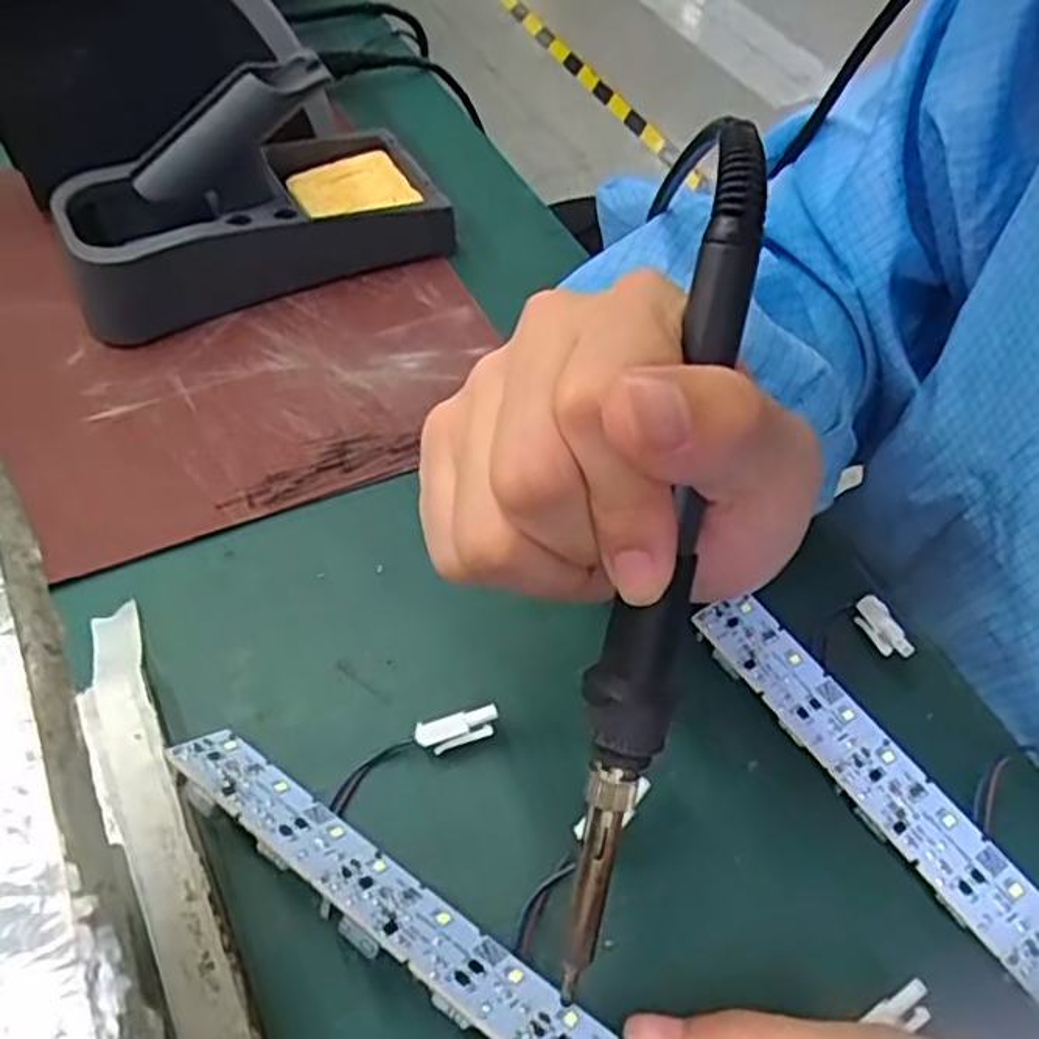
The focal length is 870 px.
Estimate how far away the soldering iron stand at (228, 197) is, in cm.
38.9
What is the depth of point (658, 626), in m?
0.187
